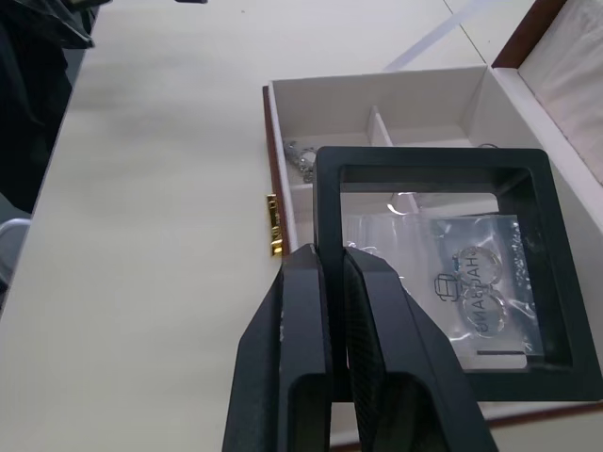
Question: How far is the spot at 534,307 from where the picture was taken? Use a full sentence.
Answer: From the viewpoint of this photo, the spot at 534,307 is 10.3 centimetres away.

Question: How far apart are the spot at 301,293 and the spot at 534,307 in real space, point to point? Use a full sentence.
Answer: As the crow flies, the spot at 301,293 to the spot at 534,307 is 7.4 centimetres.

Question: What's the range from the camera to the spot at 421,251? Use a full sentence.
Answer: The spot at 421,251 has a depth from the camera of 10.9 centimetres.

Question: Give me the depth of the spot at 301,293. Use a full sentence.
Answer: Measured from the camera, the spot at 301,293 is 7.2 centimetres away.

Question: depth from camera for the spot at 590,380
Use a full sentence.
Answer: The range from the camera to the spot at 590,380 is 9.1 centimetres.

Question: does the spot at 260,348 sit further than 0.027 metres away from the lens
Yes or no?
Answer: Yes.

